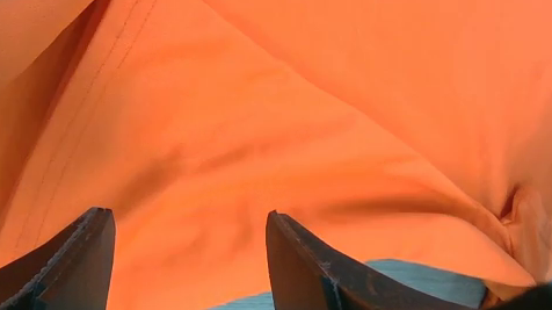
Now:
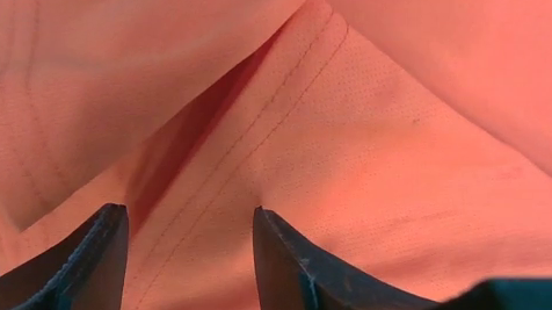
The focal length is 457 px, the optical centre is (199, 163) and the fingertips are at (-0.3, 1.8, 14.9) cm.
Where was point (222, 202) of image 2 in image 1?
[94, 117]
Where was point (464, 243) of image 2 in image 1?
[264, 135]
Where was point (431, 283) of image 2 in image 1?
[250, 165]
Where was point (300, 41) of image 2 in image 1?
out of view
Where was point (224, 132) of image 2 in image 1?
[92, 57]
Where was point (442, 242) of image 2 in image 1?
[251, 136]
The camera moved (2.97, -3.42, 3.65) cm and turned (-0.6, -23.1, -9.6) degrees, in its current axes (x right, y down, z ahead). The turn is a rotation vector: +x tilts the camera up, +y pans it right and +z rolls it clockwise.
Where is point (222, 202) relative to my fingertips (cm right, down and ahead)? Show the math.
In image 1: (94, 117)
Lens distortion: small
Corrected for the turn = (94, 117) rotated by (0.6, 23.1, 9.6) degrees = (290, 111)
Disparity in y = 111 - 202 = -91 px
Pixels from centre = 111 - 163 = -52 px
Depth = (focal length · move down - pixels from centre · move ahead) / disparity = (457 · (-3.42) - (-52) · 3.65) / (-91) = (-1562.94 - (-189.8)) / (-91) = -1373.14 / (-91) = 15.1 cm
Right of the camera = (x - centre x) · depth / focal length = (222 - 199) · 15.1 / 457 = 0.8 cm
Down from the camera = (y - centre y) · depth / focal length = (202 - 163) · 15.1 / 457 = 1.3 cm
Offset = (right, down, depth) - fingertips = (0.8, 1.3, 15.1) - (-0.3, 1.8, 14.9) = (1.1, -0.5, 0.2) cm
Between the fingers? maybe
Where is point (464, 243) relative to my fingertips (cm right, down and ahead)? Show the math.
In image 1: (264, 135)
Lens distortion: small
Corrected for the turn = (264, 135) rotated by (0.6, 23.1, 9.6) degrees = (480, 156)
Disparity in y = 156 - 243 = -87 px
Pixels from centre = 156 - 163 = -7 px
Depth = (focal length · move down - pixels from centre · move ahead) / disparity = (457 · (-3.42) - (-7) · 3.65) / (-87) = (-1562.94 - (-25.55)) / (-87) = -1537.39 / (-87) = 17.7 cm
Right of the camera = (x - centre x) · depth / focal length = (464 - 199) · 17.7 / 457 = 10.3 cm
Down from the camera = (y - centre y) · depth / focal length = (243 - 163) · 17.7 / 457 = 3.1 cm
Offset = (right, down, depth) - fingertips = (10.3, 3.1, 17.7) - (-0.3, 1.8, 14.9) = (10.6, 1.3, 2.8) cm
Between the fingers? no
